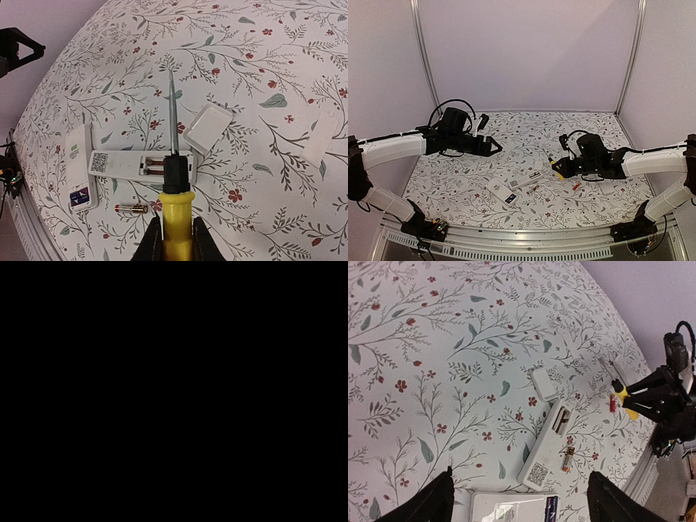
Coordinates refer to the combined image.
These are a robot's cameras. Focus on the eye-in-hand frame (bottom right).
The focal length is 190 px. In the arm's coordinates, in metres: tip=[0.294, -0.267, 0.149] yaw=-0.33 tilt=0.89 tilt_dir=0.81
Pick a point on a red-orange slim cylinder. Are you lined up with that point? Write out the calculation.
Red-orange slim cylinder: pixel (612, 403)
Where the gripper would land if lowered straight down: (467, 463)
Gap right in the picture ≈ 0.309 m
Gap up in the picture ≈ 0.114 m
Picture right, in the arm's axes = (cos(yaw), sin(yaw)) = (cos(-0.33), sin(-0.33)) = (0.946, -0.324)
Picture up, in the arm's axes = (-sin(yaw), cos(yaw)) = (0.324, 0.946)
Move = gap right · picture right + gap up · picture up = 0.309 · (0.946, -0.324) + 0.114 · (0.324, 0.946) = (0.329, 0.008) m
New position = tip + move = (0.294, -0.267) + (0.329, 0.008) = (0.623, -0.259) m
Distance to move = √(0.329² + 0.008²) = 0.329 m
Lined up (within 0.02 m)? 0.329 ≥ 0.02, so no
